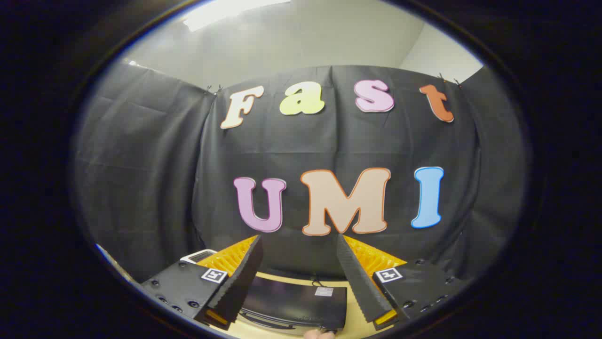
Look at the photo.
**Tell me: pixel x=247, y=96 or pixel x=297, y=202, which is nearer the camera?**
I'd say pixel x=297, y=202.

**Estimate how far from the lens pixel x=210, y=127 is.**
Roughly 79.8 cm from the viewpoint.

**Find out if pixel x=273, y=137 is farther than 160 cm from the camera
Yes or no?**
no

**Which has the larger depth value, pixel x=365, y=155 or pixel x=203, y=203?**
Pixel x=203, y=203 is the farther one.

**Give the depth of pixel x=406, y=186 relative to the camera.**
I'd estimate 52.1 cm.

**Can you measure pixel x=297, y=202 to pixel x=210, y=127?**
It's about 75.8 cm.

